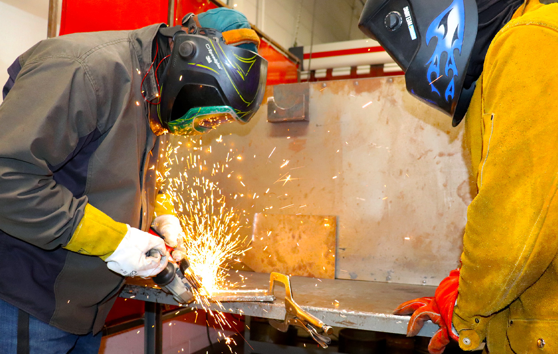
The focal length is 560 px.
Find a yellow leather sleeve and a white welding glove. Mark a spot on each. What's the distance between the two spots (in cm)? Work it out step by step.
Yellow leather sleeve: at (96, 234), depth ≈ 129.4 cm
White welding glove: at (138, 255), depth ≈ 138.0 cm
Offset in the image plane ≈ 9.7 cm
Depth offset = 138.0 - 129.4 = 8.6 cm
Straight-line distance = √(offset in the image plane² + depth offset²) = √(9.7² + 8.6²) = 13.0 cm
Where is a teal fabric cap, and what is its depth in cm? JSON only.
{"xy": [226, 23], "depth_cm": 151.1}
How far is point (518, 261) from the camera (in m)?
1.044
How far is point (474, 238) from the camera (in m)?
1.102
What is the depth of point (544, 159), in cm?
101.3
